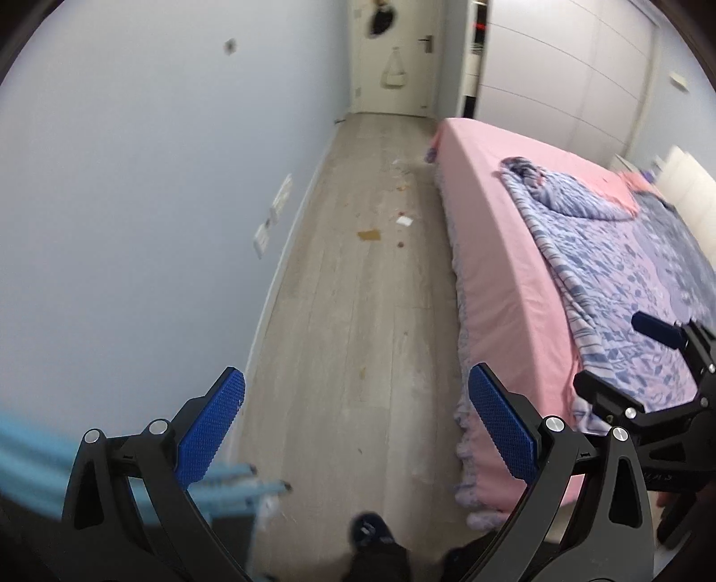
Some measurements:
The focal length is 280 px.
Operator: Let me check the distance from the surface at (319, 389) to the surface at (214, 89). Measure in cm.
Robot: About 100.4 cm.
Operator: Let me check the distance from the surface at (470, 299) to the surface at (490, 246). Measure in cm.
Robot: About 23.9 cm.
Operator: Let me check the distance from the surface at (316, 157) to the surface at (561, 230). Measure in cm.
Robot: About 146.9 cm.
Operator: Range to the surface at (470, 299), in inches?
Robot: Its depth is about 37.9 in.
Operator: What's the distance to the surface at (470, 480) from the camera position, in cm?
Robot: It's 61.1 cm away.
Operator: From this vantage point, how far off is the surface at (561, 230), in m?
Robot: That's 0.711 m.
